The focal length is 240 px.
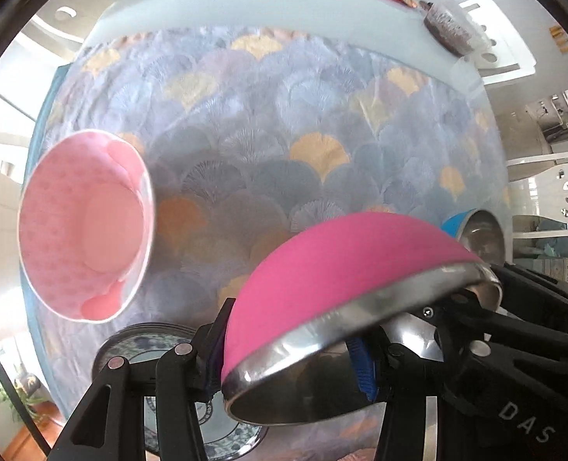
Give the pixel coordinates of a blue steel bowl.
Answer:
(478, 236)

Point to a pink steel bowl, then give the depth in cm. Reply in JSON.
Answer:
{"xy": [343, 278], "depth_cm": 6.0}

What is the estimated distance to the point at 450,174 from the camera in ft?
0.824

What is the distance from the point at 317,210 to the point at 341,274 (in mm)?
147

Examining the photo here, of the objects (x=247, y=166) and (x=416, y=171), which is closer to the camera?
(x=247, y=166)

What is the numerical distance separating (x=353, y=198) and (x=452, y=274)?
166 millimetres

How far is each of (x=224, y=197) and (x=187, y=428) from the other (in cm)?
16.4

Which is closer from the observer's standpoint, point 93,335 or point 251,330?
point 251,330

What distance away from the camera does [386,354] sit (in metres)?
0.074

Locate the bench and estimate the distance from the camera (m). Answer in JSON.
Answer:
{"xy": [277, 139], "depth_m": 0.199}

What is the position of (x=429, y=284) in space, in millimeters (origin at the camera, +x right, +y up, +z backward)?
(37, -13, -53)

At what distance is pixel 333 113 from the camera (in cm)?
21.3

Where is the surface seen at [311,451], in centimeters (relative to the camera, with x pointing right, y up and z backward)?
(3.2, -25.1, -19.0)

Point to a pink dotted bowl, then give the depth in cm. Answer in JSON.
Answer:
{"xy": [86, 224], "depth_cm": 15.6}

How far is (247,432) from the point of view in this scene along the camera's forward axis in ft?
0.519

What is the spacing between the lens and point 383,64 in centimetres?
23.6

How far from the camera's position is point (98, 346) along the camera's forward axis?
0.495 feet

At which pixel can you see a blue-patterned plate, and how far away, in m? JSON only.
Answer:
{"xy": [222, 430], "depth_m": 0.157}

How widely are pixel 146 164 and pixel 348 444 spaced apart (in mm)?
367

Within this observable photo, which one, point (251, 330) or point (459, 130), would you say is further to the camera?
point (459, 130)

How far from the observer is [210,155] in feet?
0.608

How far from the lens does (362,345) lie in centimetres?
8.2
